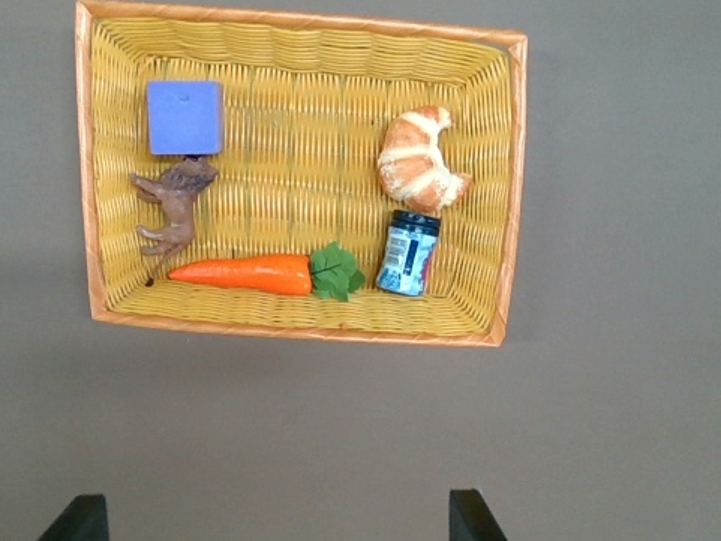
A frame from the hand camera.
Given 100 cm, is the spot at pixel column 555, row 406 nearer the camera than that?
Yes
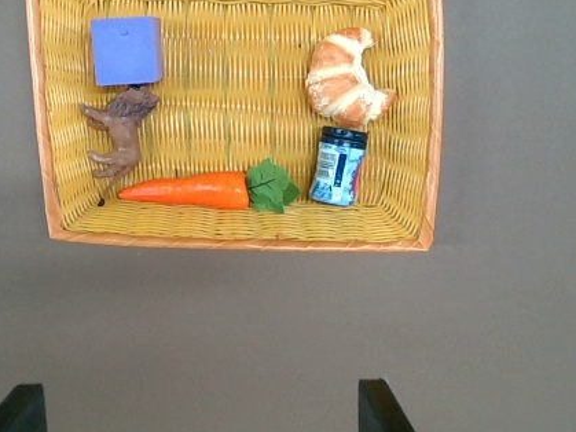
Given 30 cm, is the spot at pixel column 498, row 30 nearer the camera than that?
No
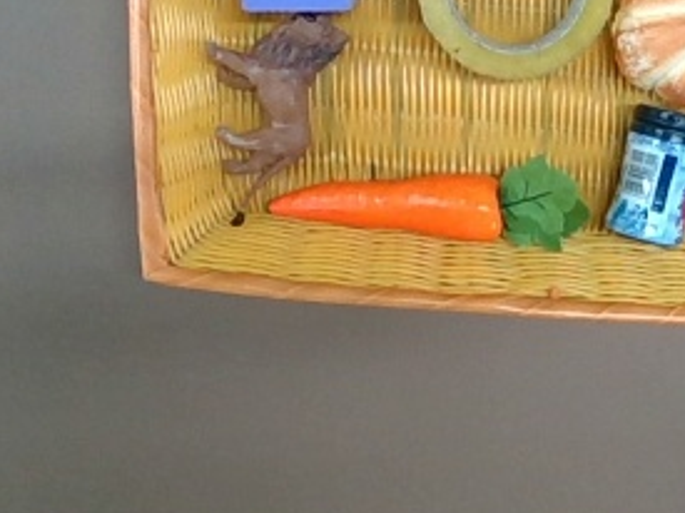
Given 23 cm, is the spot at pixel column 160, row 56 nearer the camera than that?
No
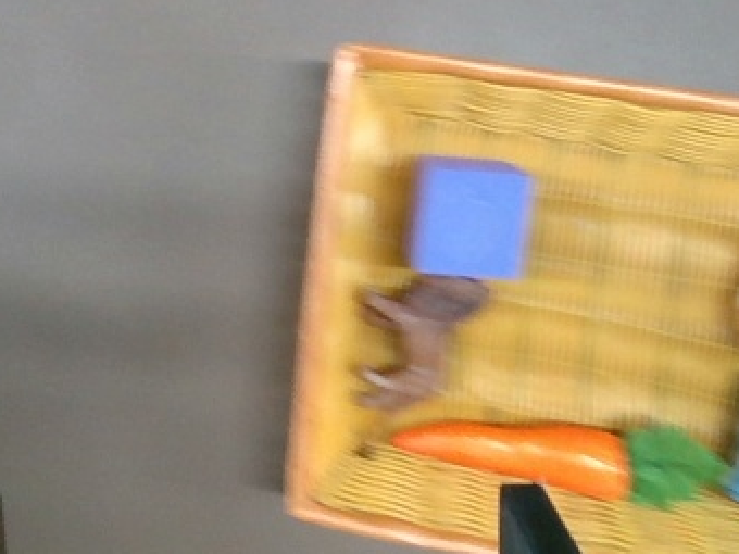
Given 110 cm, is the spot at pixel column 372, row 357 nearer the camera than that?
Yes
